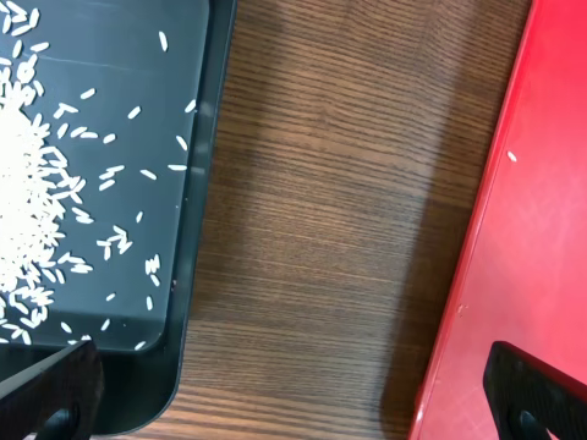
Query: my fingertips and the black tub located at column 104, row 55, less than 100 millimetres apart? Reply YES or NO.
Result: NO
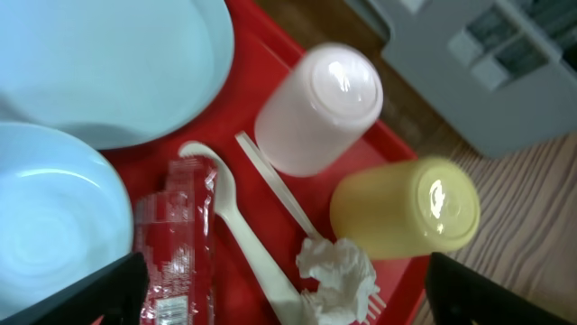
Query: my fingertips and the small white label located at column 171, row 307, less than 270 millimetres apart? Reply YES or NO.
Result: YES
